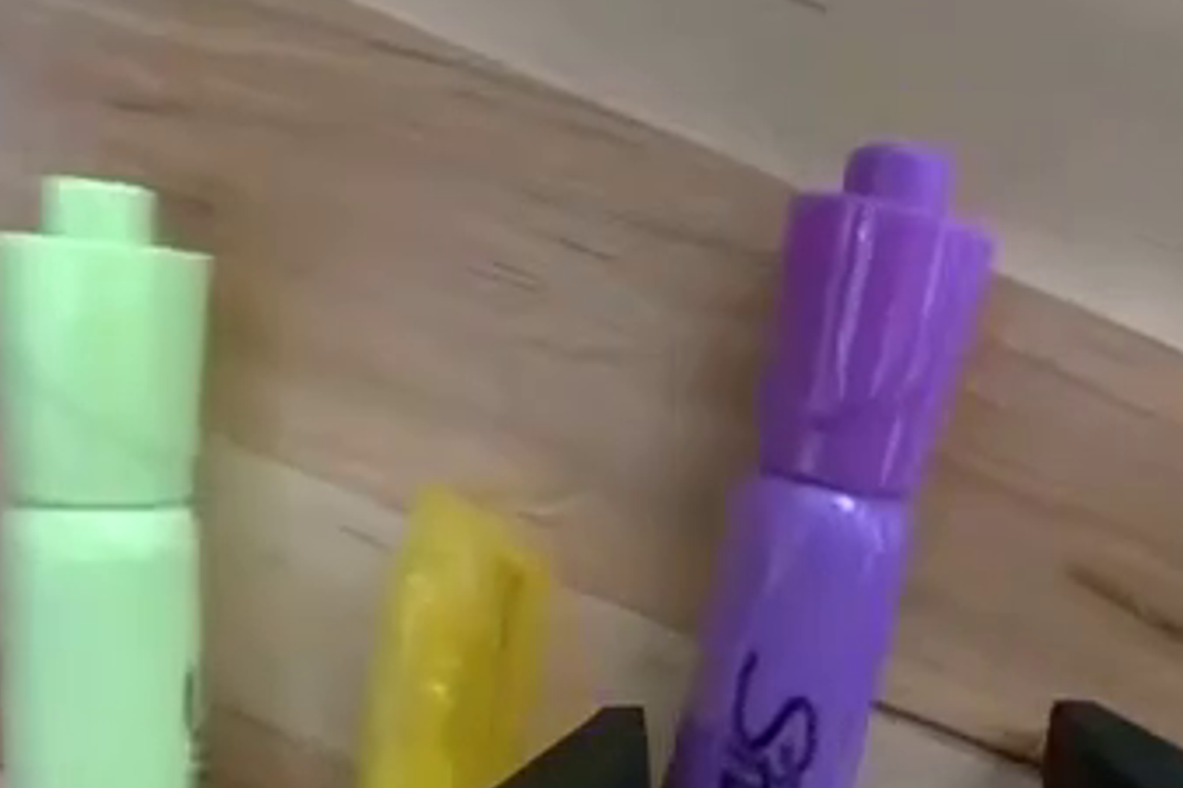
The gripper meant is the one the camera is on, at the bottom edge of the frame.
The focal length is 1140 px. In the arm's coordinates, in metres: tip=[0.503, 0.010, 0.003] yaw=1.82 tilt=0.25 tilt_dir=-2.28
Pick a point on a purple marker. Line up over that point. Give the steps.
Purple marker: pixel (803, 625)
Where the gripper would land: (861, 752)
Error right in the picture ≈ -0.005 m
Error up in the picture ≈ 0.015 m
Picture right, in the arm's axes = (cos(yaw), sin(yaw)) = (cos(1.82), sin(1.82)) = (-0.247, 0.969)
Picture up, in the arm's axes = (-sin(yaw), cos(yaw)) = (-0.969, -0.247)
Move = error right × picture right + error up × picture up = -0.005 × (-0.247, 0.969) + 0.015 × (-0.969, -0.247) = (-0.013, -0.009) m
Goal = tip + move = (0.503, 0.010) + (-0.013, -0.009) = (0.490, 0.001) m
Length of the move = √((-0.013)² + (-0.009)²) = 0.016 m
Lined up before moving (within 0.02 m)? 0.016 < 0.02, so yes
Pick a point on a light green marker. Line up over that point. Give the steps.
Light green marker: pixel (85, 590)
Where the gripper would land: (861, 752)
Error right in the picture ≈ -0.072 m
Error up in the picture ≈ 0.015 m
Picture right, in the arm's axes = (cos(yaw), sin(yaw)) = (cos(1.82), sin(1.82)) = (-0.247, 0.969)
Picture up, in the arm's axes = (-sin(yaw), cos(yaw)) = (-0.969, -0.247)
Move = error right × picture right + error up × picture up = -0.072 × (-0.247, 0.969) + 0.015 × (-0.969, -0.247) = (0.003, -0.073) m
Goal = tip + move = (0.503, 0.010) + (0.003, -0.073) = (0.506, -0.063) m
Length of the move = √(0.003² + (-0.073)²) = 0.073 m
Lined up before moving (within 0.02 m)? 0.073 ≥ 0.02, so no
